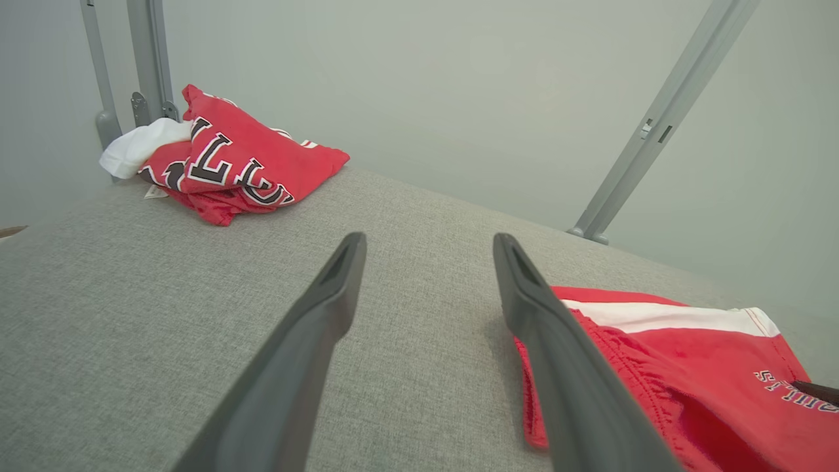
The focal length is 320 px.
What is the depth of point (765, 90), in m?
0.538
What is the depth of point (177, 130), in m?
0.297
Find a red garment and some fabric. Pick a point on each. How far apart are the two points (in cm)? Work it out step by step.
Red garment: pixel (237, 171), depth ≈ 25.0 cm
Fabric: pixel (132, 148), depth ≈ 29.0 cm
Difference in the image plane ≈ 13.0 cm
Depth difference = 29.0 - 25.0 = 4.0 cm
Distance = √(difference in the image plane² + depth difference²) = √(13.0² + 4.0²) = 13.6 cm
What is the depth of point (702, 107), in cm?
57.2
